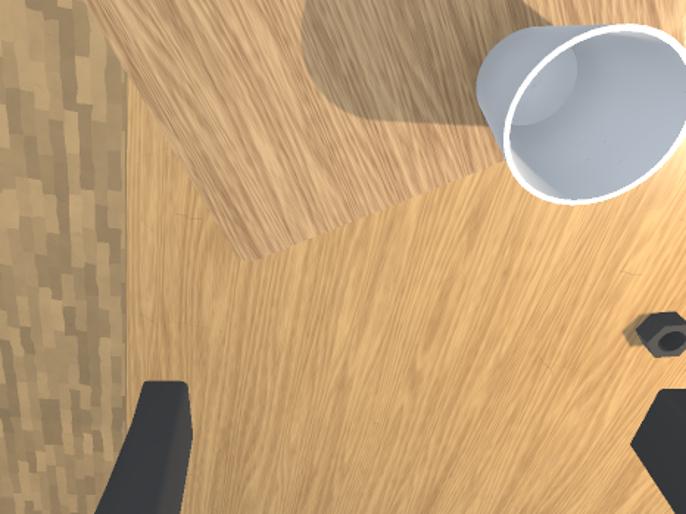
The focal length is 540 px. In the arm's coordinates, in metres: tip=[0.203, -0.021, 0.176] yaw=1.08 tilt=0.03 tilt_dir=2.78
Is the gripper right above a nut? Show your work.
Nut: pixel (672, 339)
Spot straight below the gripper: (327, 94)
Offset right in the picture: about 0.288 m
Offset up in the picture: about -0.189 m
Picture right, in the arm's axes = (cos(yaw), sin(yaw)) = (cos(1.08), sin(1.08)) = (0.471, 0.882)
Picture up, in the arm's axes = (-sin(yaw), cos(yaw)) = (-0.882, 0.471)
Move = offset right * picture right + offset up * picture up = 0.288 * (0.471, 0.882) + (-0.189) * (-0.882, 0.471) = (0.302, 0.165) m
New position = tip + move = (0.203, -0.021) + (0.302, 0.165) = (0.505, 0.144) m
Length of the move = sqrt(0.302^2 + 0.165^2) = 0.344 m
Lined up (within 0.02 m)? 0.344 >= 0.02, so no
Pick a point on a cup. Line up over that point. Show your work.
Cup: pixel (586, 106)
Spot straight below the gripper: (327, 94)
Offset right in the picture: about 0.156 m
Offset up in the picture: about 0.002 m
Picture right, in the arm's axes = (cos(yaw), sin(yaw)) = (cos(1.08), sin(1.08)) = (0.471, 0.882)
Picture up, in the arm's axes = (-sin(yaw), cos(yaw)) = (-0.882, 0.471)
Move = offset right * picture right + offset up * picture up = 0.156 * (0.471, 0.882) + 0.002 * (-0.882, 0.471) = (0.072, 0.139) m
New position = tip + move = (0.203, -0.021) + (0.072, 0.139) = (0.275, 0.118) m
Length of the move = sqrt(0.072^2 + 0.139^2) = 0.157 m
Lined up to begin with (within 0.02 m)? 0.157 >= 0.02, so no
